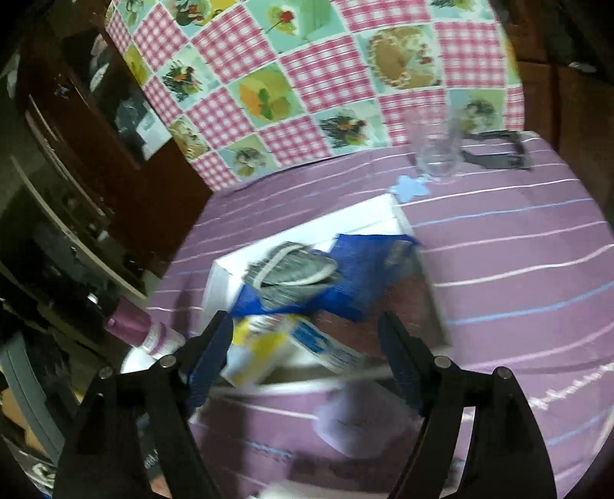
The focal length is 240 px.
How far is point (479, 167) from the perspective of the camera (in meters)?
0.267

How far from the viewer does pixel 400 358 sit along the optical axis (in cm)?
8.1

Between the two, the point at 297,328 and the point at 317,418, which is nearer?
the point at 317,418

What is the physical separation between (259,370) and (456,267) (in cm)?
21.6

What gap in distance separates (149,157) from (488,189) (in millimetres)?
834

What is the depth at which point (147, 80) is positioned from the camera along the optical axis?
324 millimetres

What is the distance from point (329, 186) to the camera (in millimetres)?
408

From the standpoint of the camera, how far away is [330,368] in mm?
182

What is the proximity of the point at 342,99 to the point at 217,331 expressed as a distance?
1.308 feet

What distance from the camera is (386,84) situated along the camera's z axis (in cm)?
29.2

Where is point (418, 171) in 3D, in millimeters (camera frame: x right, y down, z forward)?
(180, -128, 325)

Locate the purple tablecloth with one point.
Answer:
[518, 250]

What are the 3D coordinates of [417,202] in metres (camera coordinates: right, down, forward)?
(0.152, -0.068, 0.288)

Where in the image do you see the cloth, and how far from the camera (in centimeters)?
(292, 276), 22.2 centimeters

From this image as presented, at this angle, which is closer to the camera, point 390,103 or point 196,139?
point 390,103

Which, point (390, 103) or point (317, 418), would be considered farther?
point (390, 103)

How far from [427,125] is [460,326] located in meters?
0.236

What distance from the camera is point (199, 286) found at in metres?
0.401

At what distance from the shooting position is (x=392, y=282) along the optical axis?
0.613 feet
